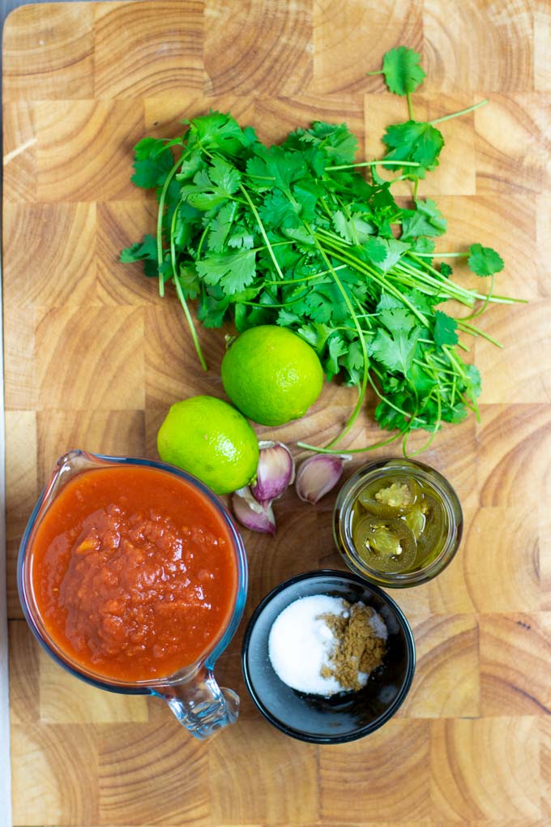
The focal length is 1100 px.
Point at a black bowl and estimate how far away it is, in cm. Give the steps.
Pixel: (341, 704)
Edges: (279, 585), (369, 731)
Apparent size = sqrt((369 - 279)^2 + (731 - 585)^2) = 172 px
True size ≈ 9.1 cm
Depth = focal length * true size / apparent size = 1100 * 9.1 / 172 = 58.2 cm
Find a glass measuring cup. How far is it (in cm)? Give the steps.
Pixel: (185, 680)
Edges: (54, 469), (218, 728)
Apparent size = sqrt((218 - 54)^2 + (728 - 469)^2) = 307 px
True size ≈ 15.3 cm
Depth = focal length * true size / apparent size = 1100 * 15.3 / 307 = 54.8 cm
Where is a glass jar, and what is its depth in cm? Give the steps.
Pixel: (435, 544)
Edges: (341, 490), (454, 552)
Apparent size = sqrt((454 - 341)^2 + (552 - 490)^2) = 129 px
True size ≈ 6.7 cm
Depth = focal length * true size / apparent size = 1100 * 6.7 / 129 = 57.1 cm
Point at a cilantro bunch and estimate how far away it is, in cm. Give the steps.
Pixel: (322, 252)
Edges: (143, 139), (477, 371)
Apparent size = sqrt((477 - 143)^2 + (371 - 139)^2) = 407 px
True size ≈ 21.5 cm
Depth = focal length * true size / apparent size = 1100 * 21.5 / 407 = 58.1 cm
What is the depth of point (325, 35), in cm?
60.7
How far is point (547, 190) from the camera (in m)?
0.609
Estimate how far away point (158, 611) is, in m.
0.526
